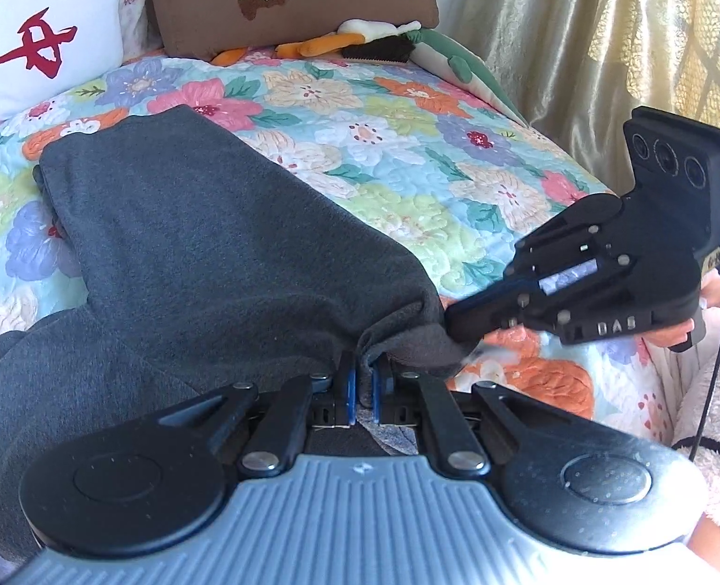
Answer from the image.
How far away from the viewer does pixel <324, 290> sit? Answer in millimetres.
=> 221
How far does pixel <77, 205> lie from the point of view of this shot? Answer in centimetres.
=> 22.8
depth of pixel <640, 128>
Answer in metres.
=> 0.141
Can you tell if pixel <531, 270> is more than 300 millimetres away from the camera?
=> nope
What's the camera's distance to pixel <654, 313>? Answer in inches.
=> 4.8
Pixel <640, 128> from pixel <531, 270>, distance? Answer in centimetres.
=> 11.9
